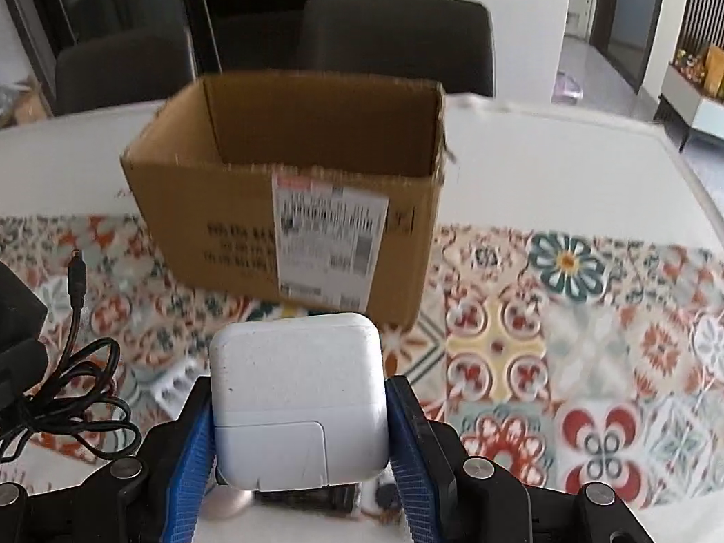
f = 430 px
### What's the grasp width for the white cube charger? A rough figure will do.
4 cm

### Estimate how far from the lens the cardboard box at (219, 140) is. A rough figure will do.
44 cm

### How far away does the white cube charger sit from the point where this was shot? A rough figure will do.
10 cm

